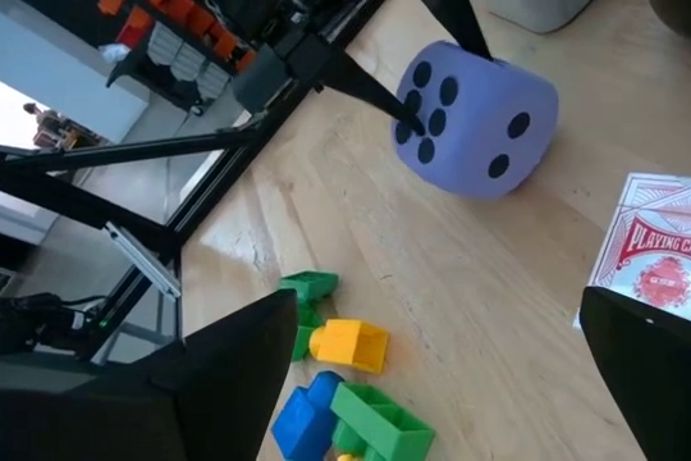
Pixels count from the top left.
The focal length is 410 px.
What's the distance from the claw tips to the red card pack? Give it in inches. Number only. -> 5.8
